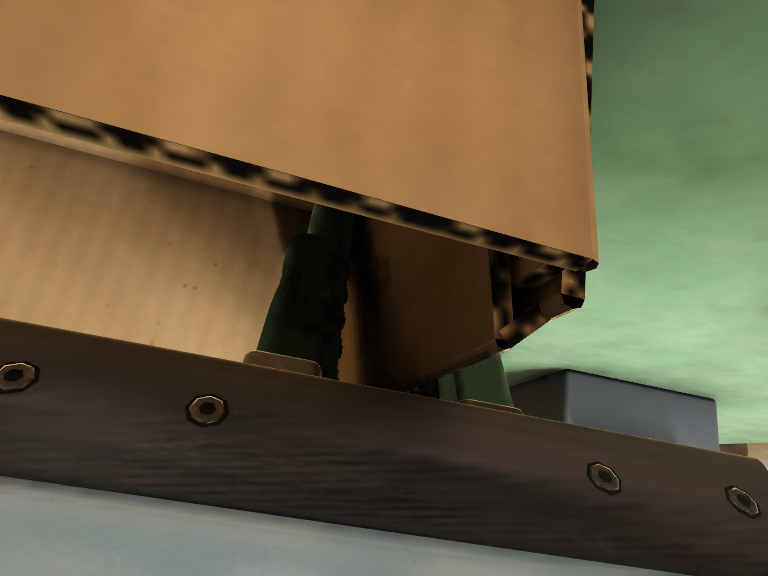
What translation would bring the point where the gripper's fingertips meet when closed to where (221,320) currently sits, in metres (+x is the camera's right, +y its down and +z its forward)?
(-0.054, 0.029, 0.021)

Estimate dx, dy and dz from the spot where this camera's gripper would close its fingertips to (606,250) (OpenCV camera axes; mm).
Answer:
(85, 4, 38)

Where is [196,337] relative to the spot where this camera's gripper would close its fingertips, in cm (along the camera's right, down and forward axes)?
(-6.1, 3.4, 1.8)

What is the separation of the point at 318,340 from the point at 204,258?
4.06 inches

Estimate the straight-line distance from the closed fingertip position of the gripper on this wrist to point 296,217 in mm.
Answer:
51

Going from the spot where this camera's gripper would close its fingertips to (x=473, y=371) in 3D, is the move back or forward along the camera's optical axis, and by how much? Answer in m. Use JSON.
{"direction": "back", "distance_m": 0.057}

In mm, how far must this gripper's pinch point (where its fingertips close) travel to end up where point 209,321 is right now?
68

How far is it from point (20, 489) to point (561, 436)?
0.204 feet

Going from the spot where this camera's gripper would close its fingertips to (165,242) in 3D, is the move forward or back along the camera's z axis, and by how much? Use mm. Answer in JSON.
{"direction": "forward", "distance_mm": 24}

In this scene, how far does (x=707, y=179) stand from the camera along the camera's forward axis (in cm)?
14.2

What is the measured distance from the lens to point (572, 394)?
34.7cm

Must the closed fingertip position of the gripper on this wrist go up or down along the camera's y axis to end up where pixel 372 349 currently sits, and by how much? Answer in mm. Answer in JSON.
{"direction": "down", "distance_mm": 31}

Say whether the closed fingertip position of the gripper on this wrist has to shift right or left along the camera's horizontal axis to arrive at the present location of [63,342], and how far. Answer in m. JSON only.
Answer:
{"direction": "left", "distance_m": 0.037}

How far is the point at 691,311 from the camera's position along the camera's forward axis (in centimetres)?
23.0

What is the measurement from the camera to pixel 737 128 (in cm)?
12.3

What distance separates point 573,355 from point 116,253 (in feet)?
0.876

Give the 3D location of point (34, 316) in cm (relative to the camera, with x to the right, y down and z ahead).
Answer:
(-11.0, 0.9, 15.9)

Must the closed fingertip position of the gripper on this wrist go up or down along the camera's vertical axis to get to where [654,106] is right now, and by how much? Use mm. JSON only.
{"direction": "up", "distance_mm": 25}

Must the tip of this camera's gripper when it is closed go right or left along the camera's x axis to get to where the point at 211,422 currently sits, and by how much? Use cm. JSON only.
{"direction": "left", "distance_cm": 1.8}

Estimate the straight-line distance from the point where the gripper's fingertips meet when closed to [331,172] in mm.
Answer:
112
